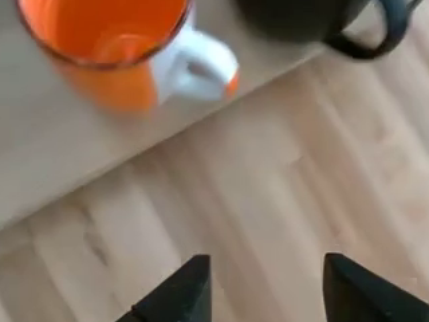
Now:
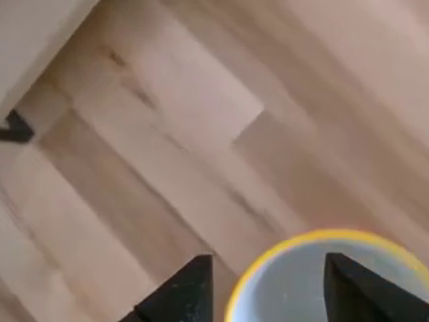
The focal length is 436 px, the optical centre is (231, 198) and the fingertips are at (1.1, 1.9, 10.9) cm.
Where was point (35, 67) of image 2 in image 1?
[21, 214]
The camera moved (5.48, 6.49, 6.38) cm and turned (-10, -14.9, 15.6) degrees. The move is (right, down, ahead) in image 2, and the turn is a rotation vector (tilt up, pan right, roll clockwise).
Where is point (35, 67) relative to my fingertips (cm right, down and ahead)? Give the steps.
In image 1: (21, 214)
Lens distortion: small
With the camera's turn undone = (21, 214) rotated by (10, 14.9, -15.6) degrees = (148, 177)
Disparity in x = 148 − 35 = 113 px
Pixels from centre = 148 − 231 = -83 px
Depth = (focal length × move right − pixels from centre × move ahead) / disparity = (436 × 5.48 − (-83) × 6.38) / 113 = (2389.28 − (-529.54)) / 113 = 2918.82 / 113 = 25.8 cm
Right of the camera = (x − centre x) × depth / focal length = (35 − 231) × 25.8 / 436 = -11.6 cm
Down from the camera = (y − centre y) × depth / focal length = (67 − 198) × 25.8 / 436 = -7.8 cm
Offset = (right, down, depth) − fingertips = (-11.6, -7.8, 25.8) − (1.1, 1.9, 10.9) = (-12.7, -9.7, 14.9) cm
Between the fingers? no
